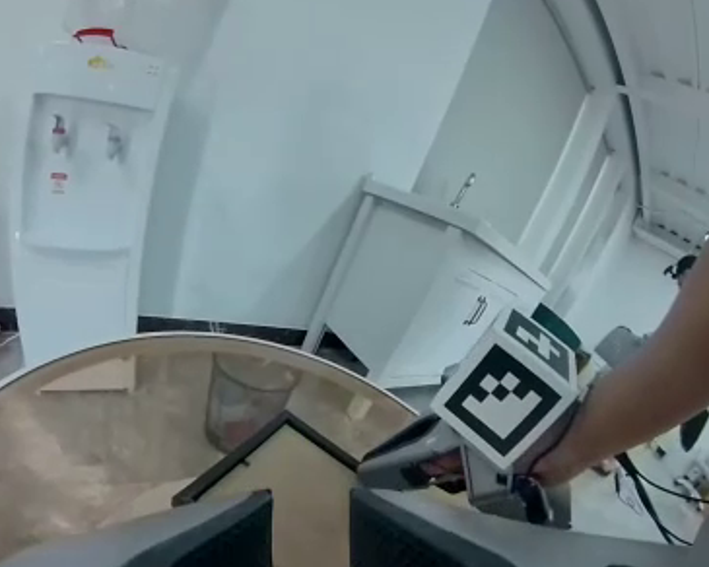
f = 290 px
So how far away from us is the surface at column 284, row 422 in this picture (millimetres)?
Roughly 264 millimetres
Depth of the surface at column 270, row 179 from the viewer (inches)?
Roughly 39.3 inches
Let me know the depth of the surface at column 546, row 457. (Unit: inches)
Roughly 6.3 inches
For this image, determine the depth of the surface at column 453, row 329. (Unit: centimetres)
Roughly 113.3 centimetres
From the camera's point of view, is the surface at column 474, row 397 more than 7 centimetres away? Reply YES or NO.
YES
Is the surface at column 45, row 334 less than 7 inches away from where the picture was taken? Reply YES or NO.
NO
